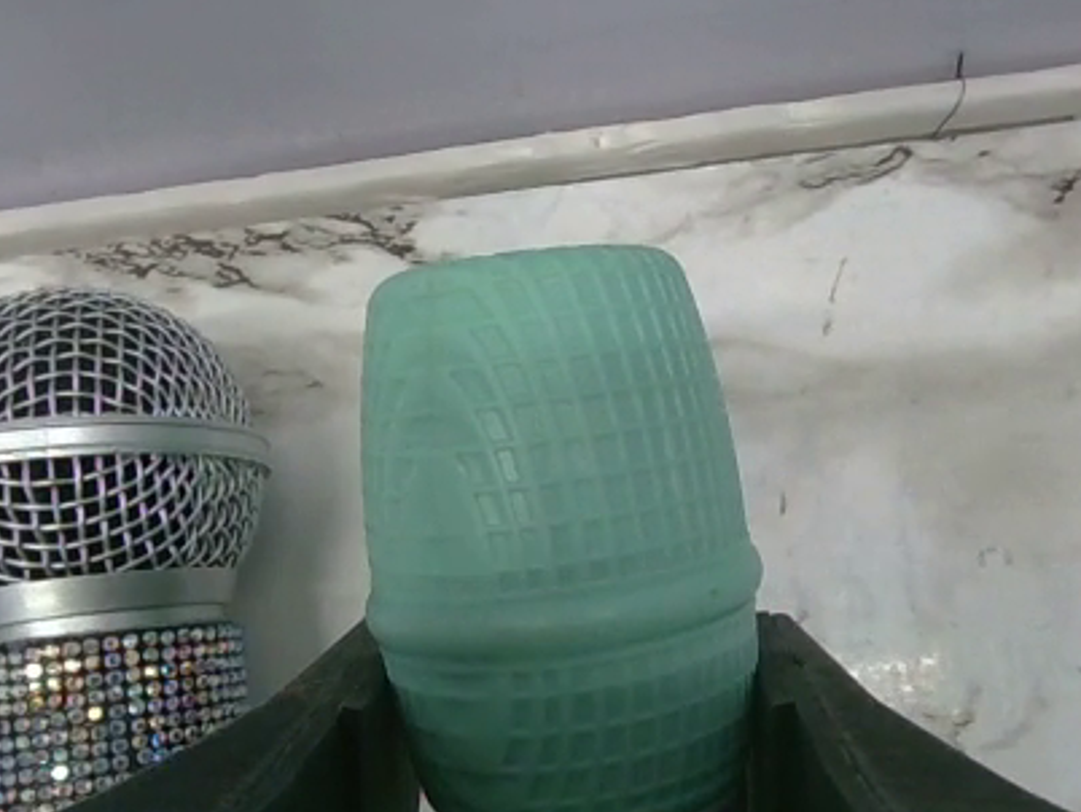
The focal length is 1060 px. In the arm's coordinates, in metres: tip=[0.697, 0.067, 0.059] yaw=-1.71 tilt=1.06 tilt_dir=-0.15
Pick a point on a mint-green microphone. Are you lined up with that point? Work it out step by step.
Mint-green microphone: at (563, 560)
Spot straight below the gripper: (585, 637)
Error right in the picture: about 0.001 m
Error up in the picture: about 0.003 m
Picture right, in the arm's axes = (cos(yaw), sin(yaw)) = (cos(-1.71), sin(-1.71)) = (-0.139, -0.990)
Picture up, in the arm's axes = (-sin(yaw), cos(yaw)) = (0.990, -0.139)
Move = error right * picture right + error up * picture up = 0.001 * (-0.139, -0.990) + 0.003 * (0.990, -0.139) = (0.003, -0.001) m
Goal = tip + move = (0.697, 0.067) + (0.003, -0.001) = (0.700, 0.066) m
Distance to move = sqrt(0.003^2 + (-0.001)^2) = 0.003 m
Lined up (within 0.02 m)? 0.003 < 0.02, so yes
